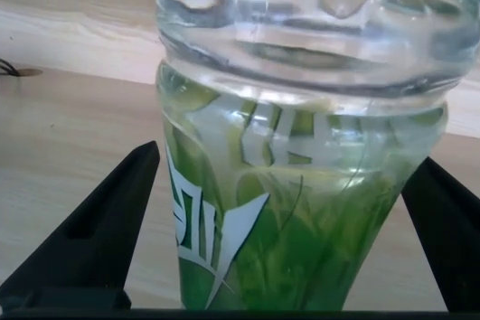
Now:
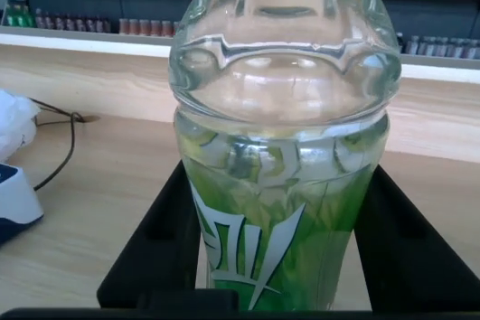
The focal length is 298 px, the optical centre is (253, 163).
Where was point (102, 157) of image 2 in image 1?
[36, 121]
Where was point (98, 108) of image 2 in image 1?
[38, 58]
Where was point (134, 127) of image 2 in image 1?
[86, 85]
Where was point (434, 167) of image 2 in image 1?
[460, 146]
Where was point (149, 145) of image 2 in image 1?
[104, 108]
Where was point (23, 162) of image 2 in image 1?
out of view
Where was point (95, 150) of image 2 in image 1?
[27, 111]
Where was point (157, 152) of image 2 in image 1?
[114, 116]
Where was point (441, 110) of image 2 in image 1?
[474, 76]
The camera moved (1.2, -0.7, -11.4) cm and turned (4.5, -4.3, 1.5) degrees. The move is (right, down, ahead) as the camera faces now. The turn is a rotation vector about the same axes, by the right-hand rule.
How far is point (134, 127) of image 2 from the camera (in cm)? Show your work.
Match in image 1: (86, 85)
Lens distortion: small
Without the rotation = (86, 85) rotated by (-4.5, 4.3, -1.5) degrees = (115, 116)
Disparity in x = 115 - 134 = -19 px
Pixels from centre = 115 - 253 = -138 px
Depth = (focal length × move right - pixels from centre × move ahead) / disparity = (298 × 1.2 - (-138) × (-11.4)) / (-19) = (357.6 - 1573.2) / (-19) = -1215.6 / (-19) = 64.0 cm
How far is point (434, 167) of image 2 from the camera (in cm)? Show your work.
Match in image 1: (460, 146)
Lens distortion: small
Without the rotation = (460, 146) rotated by (-4.5, 4.3, -1.5) degrees = (494, 163)
Disparity in x = 494 - 434 = 60 px
Pixels from centre = 494 - 253 = 241 px
Depth = (focal length × move right - pixels from centre × move ahead) / disparity = (298 × 1.2 - 241 × (-11.4)) / 60 = (357.6 - (-2747.4)) / 60 = 3105 / 60 = 51.8 cm
